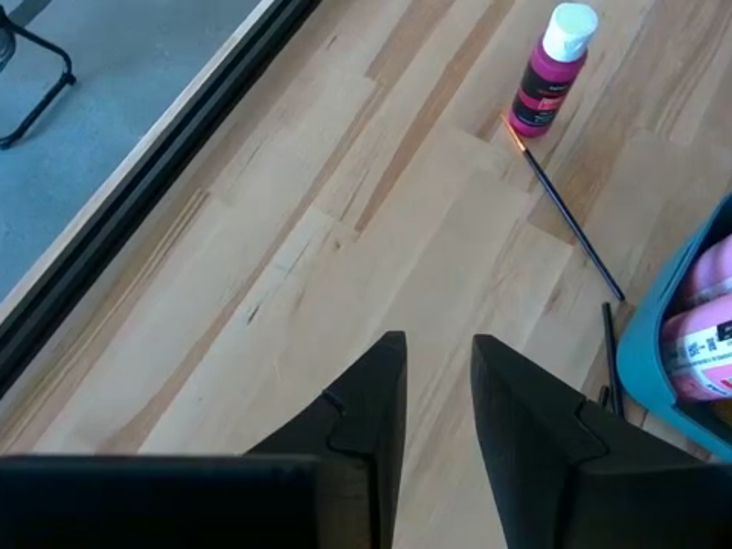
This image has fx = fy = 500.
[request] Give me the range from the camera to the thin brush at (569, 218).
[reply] ~13.5 inches
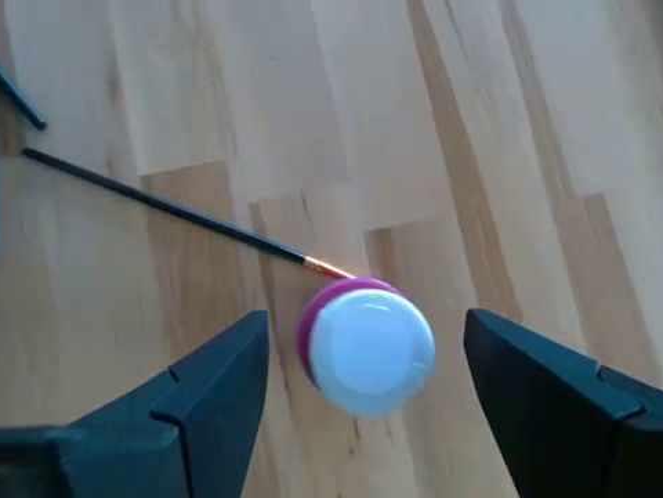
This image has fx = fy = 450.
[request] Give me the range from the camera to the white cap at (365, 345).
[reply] ~3.7 inches
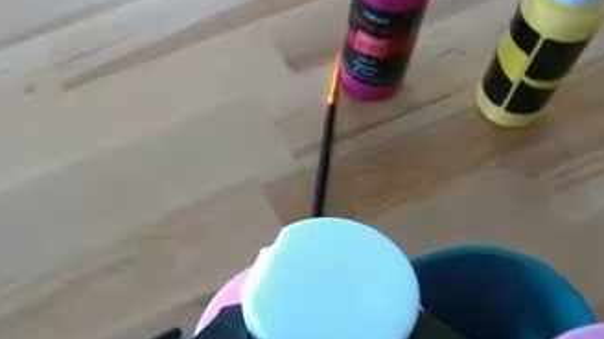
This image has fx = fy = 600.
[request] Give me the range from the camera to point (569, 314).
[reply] ~7.3 inches
